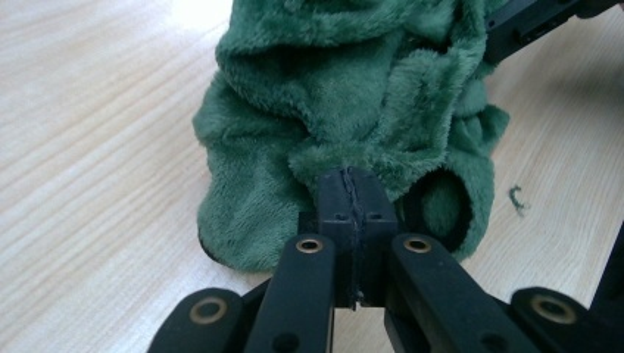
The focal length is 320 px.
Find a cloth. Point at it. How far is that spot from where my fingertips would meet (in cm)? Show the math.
Where the fingertips would meet: pixel (339, 197), depth ≈ 11.4 cm
Cloth: pixel (339, 88), depth ≈ 12.7 cm
Forward = object depth - fingertip depth = 12.7 - 11.4 = 1.3 cm
Right of the fingertips ≈ 0.1 cm
Down from the fingertips ≈ -4.2 cm
Total distance = √(forward² + right² + down²) = √(1.3² + 0.1² + (-4.2)²) = 4.4 cm
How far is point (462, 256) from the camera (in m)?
0.13
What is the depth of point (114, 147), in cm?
17.1
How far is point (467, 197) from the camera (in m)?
0.13
